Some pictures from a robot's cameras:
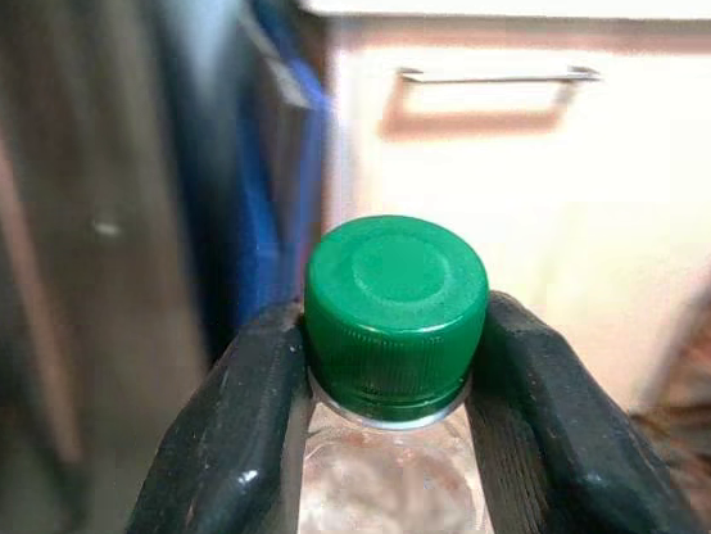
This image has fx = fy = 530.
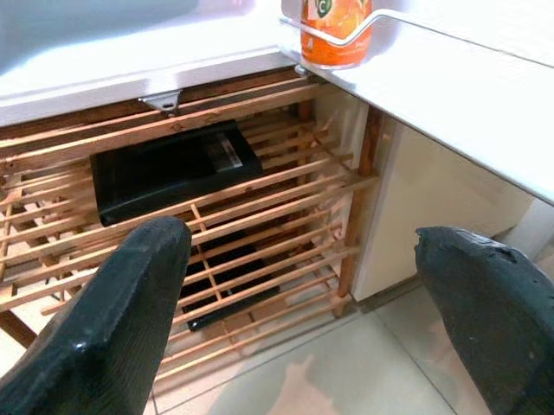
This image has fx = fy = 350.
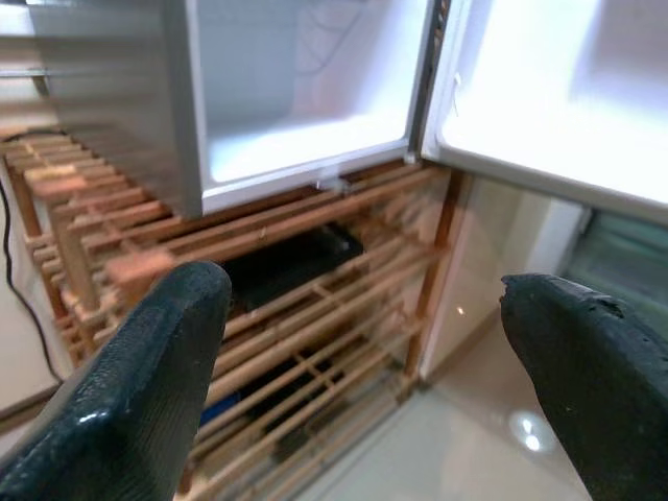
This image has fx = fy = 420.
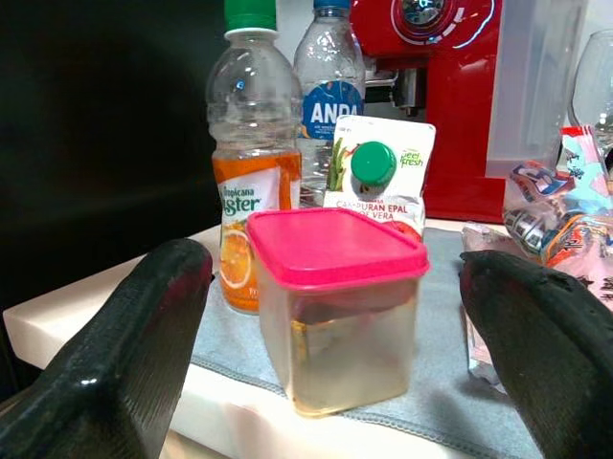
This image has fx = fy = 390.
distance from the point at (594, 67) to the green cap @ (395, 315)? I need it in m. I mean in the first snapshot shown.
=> around 0.566 metres
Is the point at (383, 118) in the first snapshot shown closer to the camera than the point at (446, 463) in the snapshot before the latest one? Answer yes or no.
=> yes
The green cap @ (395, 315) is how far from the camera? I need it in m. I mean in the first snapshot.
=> around 0.073 metres
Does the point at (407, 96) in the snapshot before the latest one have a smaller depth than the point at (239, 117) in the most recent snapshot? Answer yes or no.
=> no
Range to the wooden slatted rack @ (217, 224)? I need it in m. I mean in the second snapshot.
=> around 0.553 metres
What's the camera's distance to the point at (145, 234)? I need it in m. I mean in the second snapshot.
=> around 0.082 metres
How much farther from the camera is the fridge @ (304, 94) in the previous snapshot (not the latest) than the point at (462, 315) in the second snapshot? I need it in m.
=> 0.655 metres
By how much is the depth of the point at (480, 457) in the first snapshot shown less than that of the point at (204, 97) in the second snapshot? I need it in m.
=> 0.325 metres
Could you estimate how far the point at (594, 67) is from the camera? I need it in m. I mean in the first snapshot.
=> around 0.540 metres
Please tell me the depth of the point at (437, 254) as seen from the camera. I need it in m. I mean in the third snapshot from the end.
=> around 0.091 metres
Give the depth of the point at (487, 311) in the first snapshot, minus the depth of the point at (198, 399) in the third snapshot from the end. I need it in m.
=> -0.689 metres
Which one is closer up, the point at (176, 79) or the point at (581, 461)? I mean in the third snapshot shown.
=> the point at (581, 461)
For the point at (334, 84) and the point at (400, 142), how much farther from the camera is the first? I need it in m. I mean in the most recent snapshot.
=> around 0.055 metres
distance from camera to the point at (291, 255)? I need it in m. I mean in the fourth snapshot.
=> around 0.162 metres
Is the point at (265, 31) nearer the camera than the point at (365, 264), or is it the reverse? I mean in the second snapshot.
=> the point at (265, 31)
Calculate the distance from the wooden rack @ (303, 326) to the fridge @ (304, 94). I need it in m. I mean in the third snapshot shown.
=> around 0.399 metres
